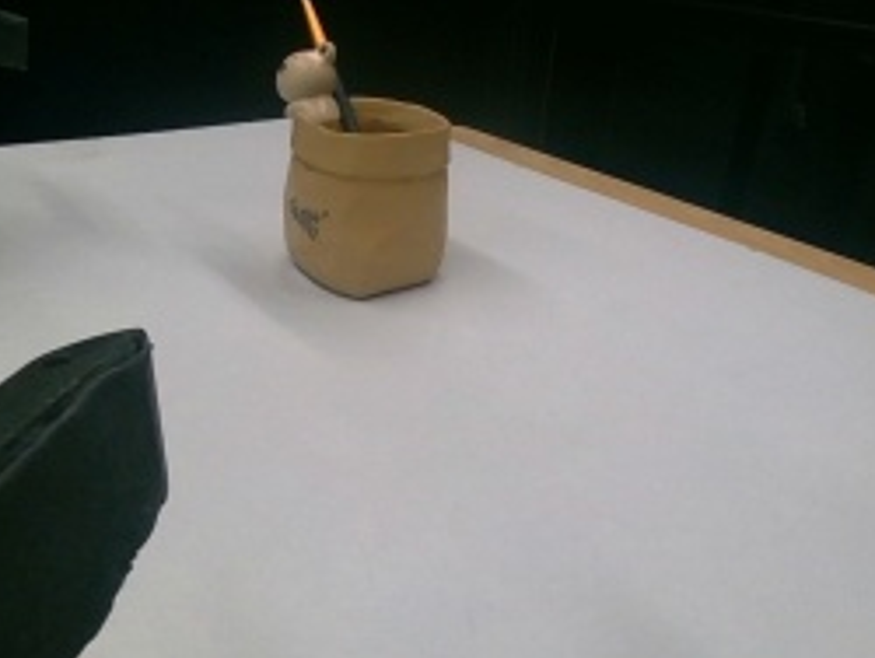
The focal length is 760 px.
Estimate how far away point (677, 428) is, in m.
0.28
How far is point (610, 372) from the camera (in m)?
0.31
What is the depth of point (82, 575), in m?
0.07
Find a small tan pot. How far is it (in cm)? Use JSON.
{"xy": [365, 176], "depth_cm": 32.8}
